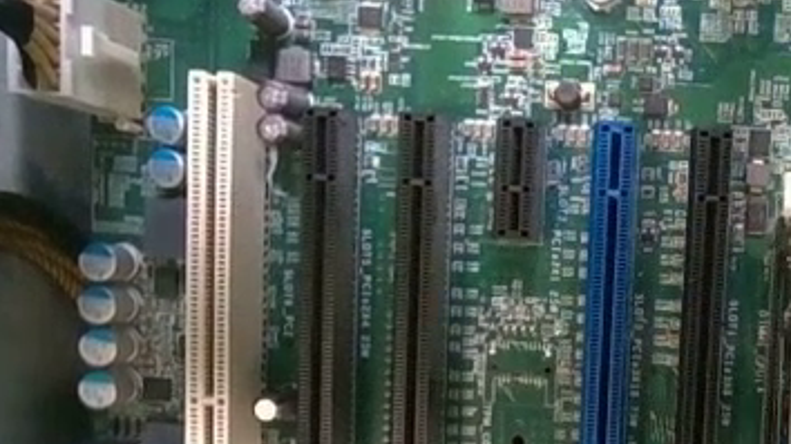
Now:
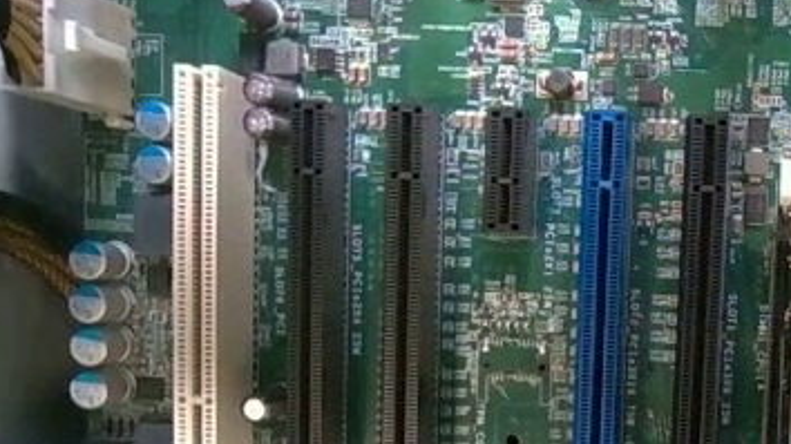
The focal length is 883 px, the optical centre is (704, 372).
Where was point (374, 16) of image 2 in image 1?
[385, 26]
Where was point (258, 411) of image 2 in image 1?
[269, 412]
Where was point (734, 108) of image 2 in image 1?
[736, 121]
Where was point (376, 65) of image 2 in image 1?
[387, 74]
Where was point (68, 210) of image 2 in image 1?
[76, 212]
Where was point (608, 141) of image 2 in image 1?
[617, 152]
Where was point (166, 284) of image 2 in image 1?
[174, 286]
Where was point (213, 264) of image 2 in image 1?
[226, 267]
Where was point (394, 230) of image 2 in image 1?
[405, 236]
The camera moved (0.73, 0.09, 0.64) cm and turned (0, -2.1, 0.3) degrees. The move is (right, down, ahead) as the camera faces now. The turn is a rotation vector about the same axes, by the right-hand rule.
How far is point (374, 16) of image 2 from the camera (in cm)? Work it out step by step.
In image 1: (385, 26)
Lens distortion: small
Corrected for the turn = (385, 26) rotated by (0, 2.1, -0.3) degrees = (419, 32)
Disparity in x = 419 - 374 = 45 px
Pixels from centre = 419 - 704 = -285 px
Depth = (focal length · move right - pixels from centre · move ahead) / disparity = (883 · 0.73 - (-285) · 0.64) / 45 = (644.59 - (-182.4)) / 45 = 826.99 / 45 = 18.4 cm
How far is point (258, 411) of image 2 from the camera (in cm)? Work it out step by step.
In image 1: (269, 412)
Lens distortion: small
Corrected for the turn = (269, 412) rotated by (0, 2.1, -0.3) degrees = (309, 413)
Disparity in x = 309 - 258 = 51 px
Pixels from centre = 309 - 704 = -395 px
Depth = (focal length · move right - pixels from centre · move ahead) / disparity = (883 · 0.73 - (-395) · 0.64) / 51 = (644.59 - (-252.8)) / 51 = 897.39 / 51 = 17.6 cm
